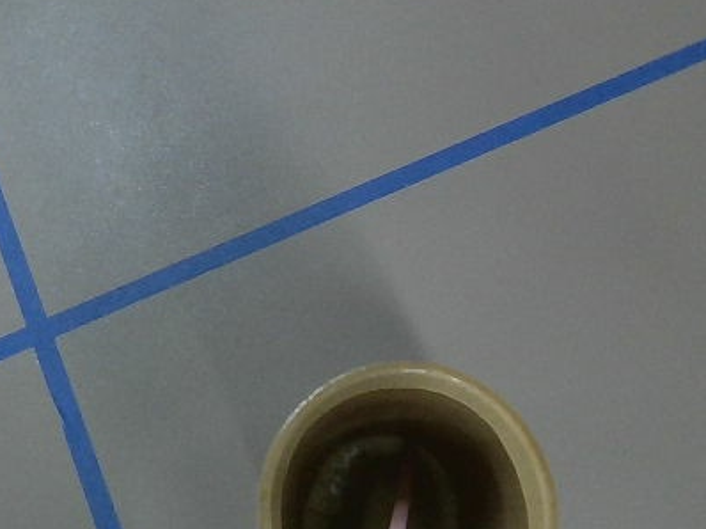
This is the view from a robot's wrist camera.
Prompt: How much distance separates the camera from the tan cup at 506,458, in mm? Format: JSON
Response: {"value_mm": 238}

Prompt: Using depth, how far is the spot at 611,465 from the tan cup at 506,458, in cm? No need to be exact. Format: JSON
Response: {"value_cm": 13}

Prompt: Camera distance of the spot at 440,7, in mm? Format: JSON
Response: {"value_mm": 413}

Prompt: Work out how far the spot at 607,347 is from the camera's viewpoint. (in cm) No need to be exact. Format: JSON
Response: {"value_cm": 36}

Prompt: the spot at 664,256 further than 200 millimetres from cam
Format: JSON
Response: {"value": true}

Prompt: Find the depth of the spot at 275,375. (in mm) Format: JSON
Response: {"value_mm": 356}

